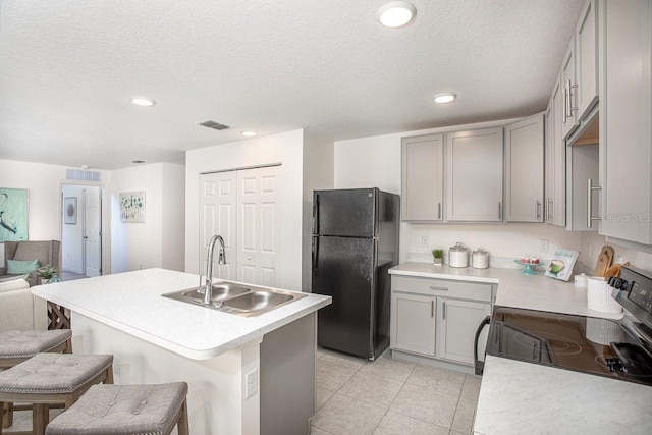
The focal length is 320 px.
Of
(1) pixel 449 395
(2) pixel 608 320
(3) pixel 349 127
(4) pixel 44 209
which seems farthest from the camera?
(4) pixel 44 209

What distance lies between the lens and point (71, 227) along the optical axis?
7.57m

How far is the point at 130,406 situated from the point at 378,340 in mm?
2273

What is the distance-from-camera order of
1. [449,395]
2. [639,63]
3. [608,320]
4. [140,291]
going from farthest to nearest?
1. [449,395]
2. [140,291]
3. [608,320]
4. [639,63]

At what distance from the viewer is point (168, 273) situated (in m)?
2.72

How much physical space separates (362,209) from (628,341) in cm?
201

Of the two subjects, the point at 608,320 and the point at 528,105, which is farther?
the point at 528,105

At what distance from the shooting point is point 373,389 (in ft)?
8.37

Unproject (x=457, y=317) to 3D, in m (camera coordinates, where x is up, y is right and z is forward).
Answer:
(-0.86, 1.14, 2.75)

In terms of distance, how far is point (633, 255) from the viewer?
168 centimetres

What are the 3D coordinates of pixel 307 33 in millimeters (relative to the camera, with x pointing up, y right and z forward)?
(937, -96, 1623)

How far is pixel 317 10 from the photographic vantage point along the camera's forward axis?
4.75 feet

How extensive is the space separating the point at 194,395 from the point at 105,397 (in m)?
0.44

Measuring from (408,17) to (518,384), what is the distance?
60.0 inches

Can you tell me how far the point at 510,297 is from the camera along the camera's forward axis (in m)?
1.99

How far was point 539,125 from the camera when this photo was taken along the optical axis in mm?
2551

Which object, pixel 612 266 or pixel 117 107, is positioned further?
pixel 117 107

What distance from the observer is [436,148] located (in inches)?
121

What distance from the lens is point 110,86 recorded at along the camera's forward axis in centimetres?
226

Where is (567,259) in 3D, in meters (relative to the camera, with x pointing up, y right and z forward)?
(-0.33, 1.92, 2.53)

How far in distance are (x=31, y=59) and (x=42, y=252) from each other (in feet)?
15.5

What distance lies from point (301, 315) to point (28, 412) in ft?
6.92
